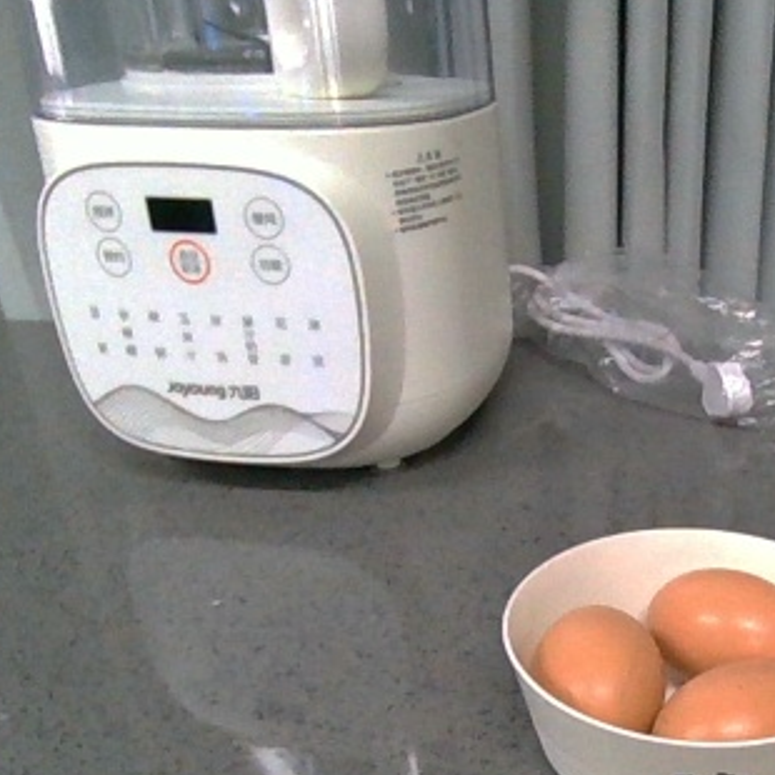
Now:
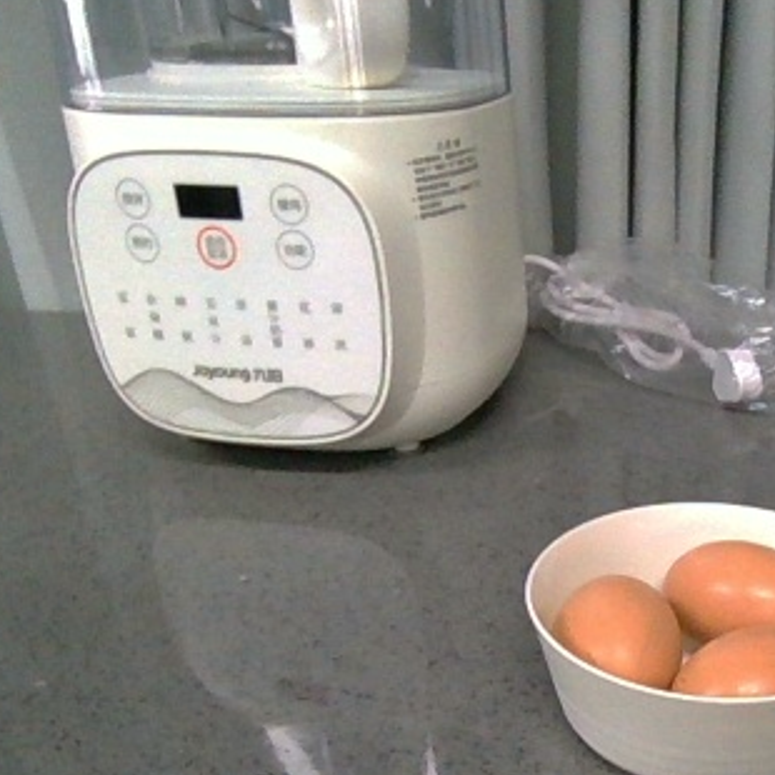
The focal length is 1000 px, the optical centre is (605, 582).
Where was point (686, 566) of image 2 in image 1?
[670, 595]
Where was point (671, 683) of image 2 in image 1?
[652, 723]
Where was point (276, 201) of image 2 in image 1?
[251, 214]
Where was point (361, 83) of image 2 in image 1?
[339, 94]
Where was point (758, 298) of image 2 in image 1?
[748, 311]
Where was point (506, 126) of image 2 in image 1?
[489, 135]
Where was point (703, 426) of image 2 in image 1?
[692, 441]
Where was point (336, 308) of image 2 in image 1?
[313, 324]
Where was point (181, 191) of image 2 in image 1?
[153, 204]
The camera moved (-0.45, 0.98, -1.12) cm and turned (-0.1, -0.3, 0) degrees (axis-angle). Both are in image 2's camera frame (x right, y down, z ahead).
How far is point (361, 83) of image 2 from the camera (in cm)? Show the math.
Match in image 1: (339, 94)
Lens distortion: small
Without the rotation = (339, 94) rotated by (0.1, 0.3, 0) degrees = (344, 93)
Shift in x = 344 - 361 = -17 px
Pixels from centre = 344 - 605 = -261 px
Depth = (focal length × move right - pixels from centre × move ahead) / shift = (1000 × (-0.45) - (-261) × (-1.12)) / (-17) = (-450 - 292.32) / (-17) = -742.32 / (-17) = 43.7 cm
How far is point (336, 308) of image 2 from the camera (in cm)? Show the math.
Match in image 1: (313, 324)
Lens distortion: small
Without the rotation = (313, 324) rotated by (0.1, 0.3, 0) degrees = (319, 323)
Shift in x = 319 - 336 = -17 px
Pixels from centre = 319 - 605 = -286 px
Depth = (focal length × move right - pixels from centre × move ahead) / shift = (1000 × (-0.45) - (-286) × (-1.12)) / (-17) = (-450 - 320.32) / (-17) = -770.32 / (-17) = 45.3 cm
